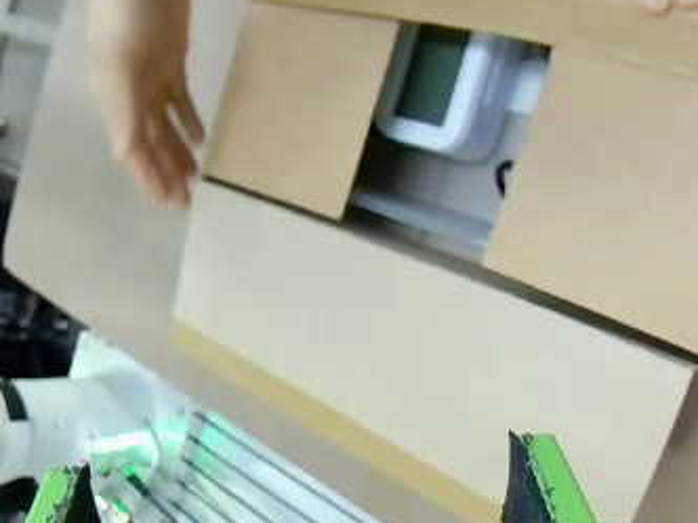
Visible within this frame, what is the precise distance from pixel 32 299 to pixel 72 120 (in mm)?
1434

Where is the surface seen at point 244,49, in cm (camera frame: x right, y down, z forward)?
(-6.9, -14.5, 50.6)

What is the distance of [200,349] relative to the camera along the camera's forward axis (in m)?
0.538

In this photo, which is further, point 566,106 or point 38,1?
point 38,1

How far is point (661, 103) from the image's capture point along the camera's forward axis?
34.0 centimetres

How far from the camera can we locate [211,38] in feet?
2.213

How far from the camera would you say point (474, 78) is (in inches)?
17.88

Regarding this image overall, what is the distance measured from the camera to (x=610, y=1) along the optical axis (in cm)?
35.7

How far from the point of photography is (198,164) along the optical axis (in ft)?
1.665

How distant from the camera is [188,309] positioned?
0.544 m

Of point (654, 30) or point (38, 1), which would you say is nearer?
point (654, 30)

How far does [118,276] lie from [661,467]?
522 mm

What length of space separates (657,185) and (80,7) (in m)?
0.692

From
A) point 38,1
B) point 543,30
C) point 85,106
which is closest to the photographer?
point 543,30

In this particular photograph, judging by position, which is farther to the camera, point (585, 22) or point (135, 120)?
point (135, 120)

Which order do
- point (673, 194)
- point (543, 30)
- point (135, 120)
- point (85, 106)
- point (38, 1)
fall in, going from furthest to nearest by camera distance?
point (38, 1), point (85, 106), point (135, 120), point (543, 30), point (673, 194)

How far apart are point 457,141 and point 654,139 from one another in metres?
0.145

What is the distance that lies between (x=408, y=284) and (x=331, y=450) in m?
0.210

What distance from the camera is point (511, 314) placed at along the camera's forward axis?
379 millimetres

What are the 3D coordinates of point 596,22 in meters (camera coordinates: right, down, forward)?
(0.125, -0.120, 0.361)

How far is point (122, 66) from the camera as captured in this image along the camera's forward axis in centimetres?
44.3

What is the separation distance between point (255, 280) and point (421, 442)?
6.08 inches

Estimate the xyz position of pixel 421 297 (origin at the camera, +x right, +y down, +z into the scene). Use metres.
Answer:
(0.039, 0.019, 0.411)
